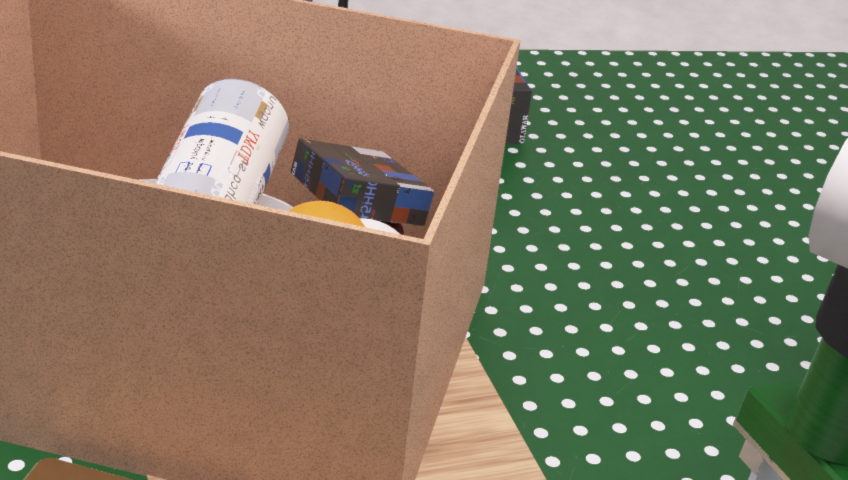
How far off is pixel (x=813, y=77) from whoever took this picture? 1.466 meters.
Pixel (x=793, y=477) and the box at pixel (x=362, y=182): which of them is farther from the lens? The box at pixel (x=362, y=182).
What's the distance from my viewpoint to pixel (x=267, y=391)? 0.741 meters.
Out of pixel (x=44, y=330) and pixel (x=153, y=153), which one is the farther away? Pixel (x=153, y=153).
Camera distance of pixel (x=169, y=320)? 0.730 meters.
